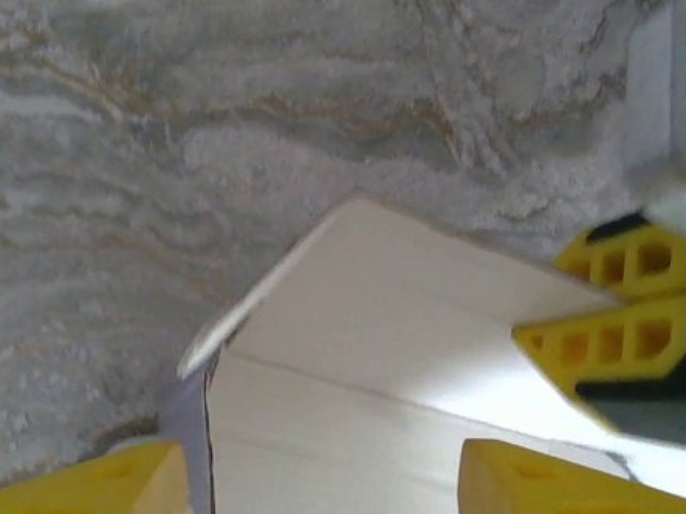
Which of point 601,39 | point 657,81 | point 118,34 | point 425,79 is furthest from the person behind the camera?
point 601,39

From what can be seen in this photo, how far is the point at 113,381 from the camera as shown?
0.272 m

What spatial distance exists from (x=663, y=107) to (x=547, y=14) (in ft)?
1.278

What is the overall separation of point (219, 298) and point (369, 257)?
0.503 feet

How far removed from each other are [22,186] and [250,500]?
0.598ft

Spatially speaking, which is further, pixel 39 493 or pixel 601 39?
pixel 601 39

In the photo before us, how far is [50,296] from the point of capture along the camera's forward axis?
0.890 feet

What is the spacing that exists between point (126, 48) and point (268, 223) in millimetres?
121

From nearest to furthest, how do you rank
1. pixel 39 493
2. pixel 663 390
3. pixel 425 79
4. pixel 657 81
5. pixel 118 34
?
pixel 39 493 < pixel 657 81 < pixel 663 390 < pixel 118 34 < pixel 425 79

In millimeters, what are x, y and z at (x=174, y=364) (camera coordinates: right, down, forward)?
(-80, 51, 284)

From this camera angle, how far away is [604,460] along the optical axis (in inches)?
13.76

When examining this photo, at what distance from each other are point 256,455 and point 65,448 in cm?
8.5

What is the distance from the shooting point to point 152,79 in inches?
12.52

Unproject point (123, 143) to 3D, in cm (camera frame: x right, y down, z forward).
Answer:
(-11.2, -5.8, 30.3)

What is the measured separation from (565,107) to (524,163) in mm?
63

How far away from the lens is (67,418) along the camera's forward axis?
10.26 inches

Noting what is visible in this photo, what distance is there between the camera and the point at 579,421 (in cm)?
29.7

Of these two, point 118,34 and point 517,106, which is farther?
point 517,106

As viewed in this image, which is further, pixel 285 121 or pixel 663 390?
pixel 285 121

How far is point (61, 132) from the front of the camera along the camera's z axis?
293mm

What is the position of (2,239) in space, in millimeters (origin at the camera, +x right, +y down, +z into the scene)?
(-157, -8, 270)

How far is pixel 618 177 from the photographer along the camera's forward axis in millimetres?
422

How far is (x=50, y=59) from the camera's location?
30.1cm
